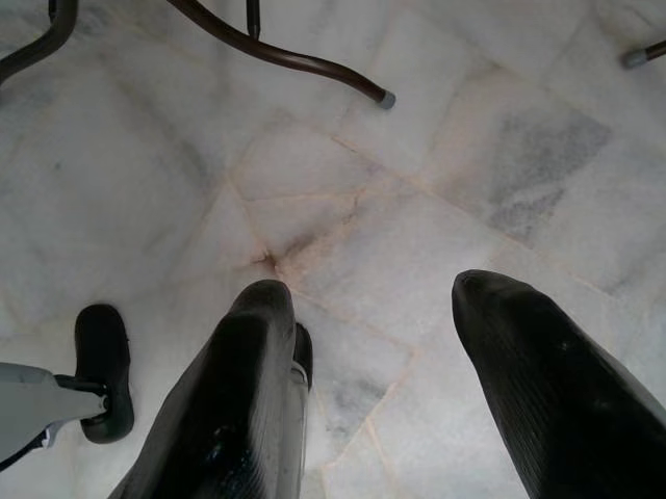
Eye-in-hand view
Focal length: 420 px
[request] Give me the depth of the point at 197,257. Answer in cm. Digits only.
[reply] 65.4
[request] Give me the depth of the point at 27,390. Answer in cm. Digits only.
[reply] 41.6
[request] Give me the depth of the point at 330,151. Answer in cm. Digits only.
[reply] 67.4
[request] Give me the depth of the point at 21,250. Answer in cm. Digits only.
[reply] 64.5
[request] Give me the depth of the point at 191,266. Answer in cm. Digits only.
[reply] 65.2
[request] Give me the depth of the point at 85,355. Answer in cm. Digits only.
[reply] 60.2
